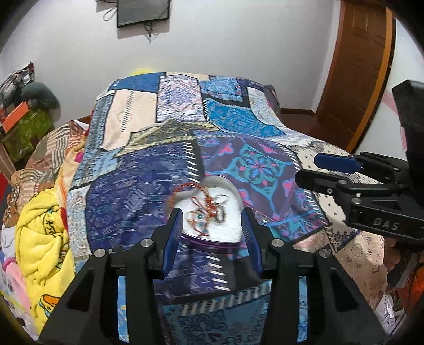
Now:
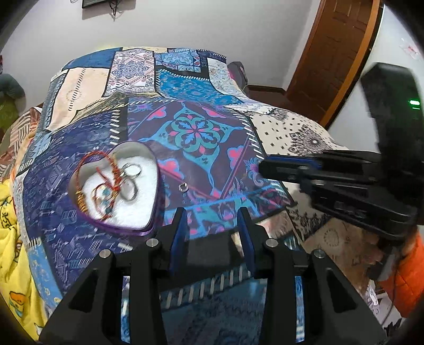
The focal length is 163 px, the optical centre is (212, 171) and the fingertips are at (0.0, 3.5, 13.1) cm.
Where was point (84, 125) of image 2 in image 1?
[158, 154]
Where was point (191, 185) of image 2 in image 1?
[258, 210]
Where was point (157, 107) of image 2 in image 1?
[225, 143]
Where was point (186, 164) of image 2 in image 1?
[253, 194]
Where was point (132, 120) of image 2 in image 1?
[205, 154]
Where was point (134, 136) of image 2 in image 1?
[210, 168]
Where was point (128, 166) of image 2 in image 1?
[218, 196]
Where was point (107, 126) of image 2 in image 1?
[183, 157]
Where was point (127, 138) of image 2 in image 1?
[204, 170]
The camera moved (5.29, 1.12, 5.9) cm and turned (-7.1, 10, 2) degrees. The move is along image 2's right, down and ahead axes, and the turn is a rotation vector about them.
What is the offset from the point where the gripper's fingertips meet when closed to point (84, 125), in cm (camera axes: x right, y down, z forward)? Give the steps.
Same point in image 1: (158, 154)
Lens distortion: too large to triangulate
Depth by eye: about 17.7 cm
Right of the camera: about -18.8 cm
Down from the camera: about -6.6 cm
Offset = (right, down, depth) - fingertips = (-18.8, -6.6, 17.7) - (0.0, 3.5, 13.1) = (-18.8, -10.1, 4.6) cm
Would closing now pinch that exact spot? no
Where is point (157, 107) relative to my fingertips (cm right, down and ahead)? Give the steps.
Same point in image 1: (225, 143)
Lens distortion: too large to triangulate
Depth by eye: about 22.8 cm
Right of the camera: about -8.5 cm
Down from the camera: about -9.8 cm
Offset = (right, down, depth) - fingertips = (-8.5, -9.8, 22.8) - (0.0, 3.5, 13.1) = (-8.5, -13.3, 9.7) cm
Would closing now pinch that exact spot? no
